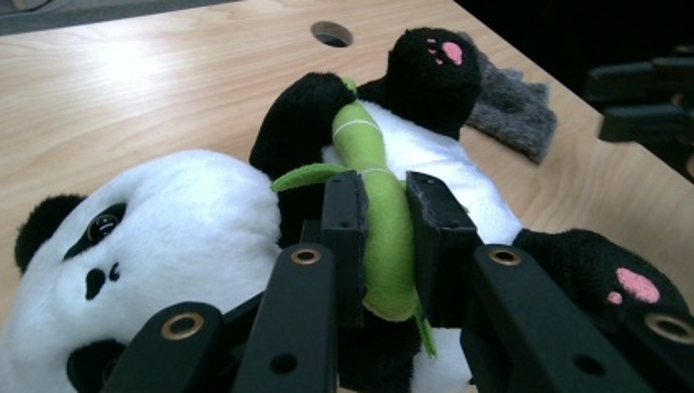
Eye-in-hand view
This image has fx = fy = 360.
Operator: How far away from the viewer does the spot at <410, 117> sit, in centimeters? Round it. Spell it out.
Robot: eighteen centimetres
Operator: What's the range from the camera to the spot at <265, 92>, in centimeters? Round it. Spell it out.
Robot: thirty-two centimetres
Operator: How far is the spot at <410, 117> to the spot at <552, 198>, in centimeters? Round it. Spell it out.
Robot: twenty-three centimetres
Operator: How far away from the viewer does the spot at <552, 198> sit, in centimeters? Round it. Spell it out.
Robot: thirty-four centimetres
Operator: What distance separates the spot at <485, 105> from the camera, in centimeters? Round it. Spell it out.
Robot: thirty-seven centimetres
